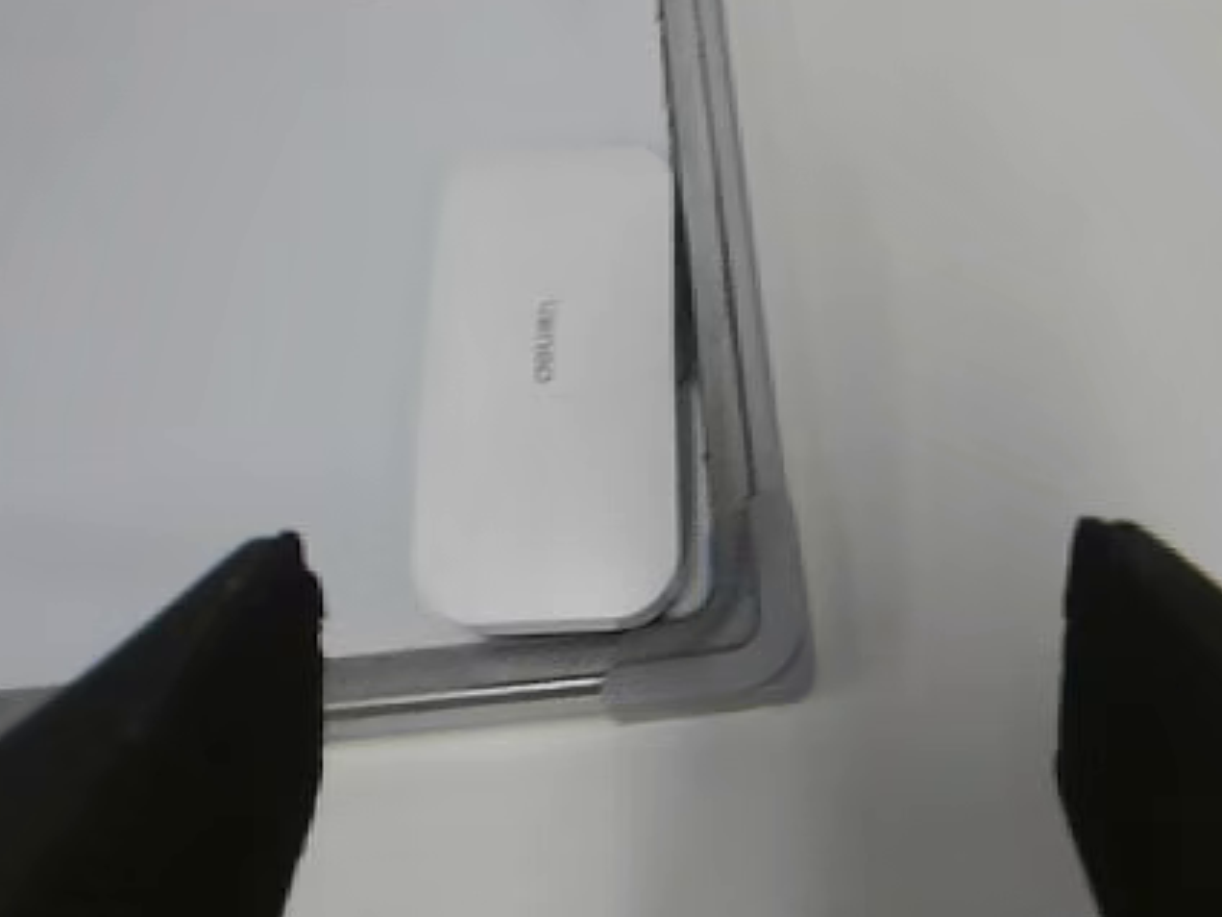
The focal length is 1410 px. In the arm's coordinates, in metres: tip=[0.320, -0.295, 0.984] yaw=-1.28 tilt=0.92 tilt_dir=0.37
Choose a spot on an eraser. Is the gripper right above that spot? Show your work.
Eraser: at (540, 387)
Going straight down, the gripper lands at: (769, 903)
Error right in the picture ≈ -0.049 m
Error up in the picture ≈ 0.112 m
Picture right, in the arm's axes = (cos(yaw), sin(yaw)) = (cos(-1.28), sin(-1.28)) = (0.287, -0.958)
Picture up, in the arm's axes = (-sin(yaw), cos(yaw)) = (0.958, 0.287)
Move = error right * picture right + error up * picture up = -0.049 * (0.287, -0.958) + 0.112 * (0.958, 0.287) = (0.093, 0.079) m
Target = tip + move = (0.320, -0.295) + (0.093, 0.079) = (0.413, -0.216) m
Length of the move = sqrt(0.093^2 + 0.079^2) = 0.122 m
Lined up (within 0.02 m)? 0.122 >= 0.02, so no
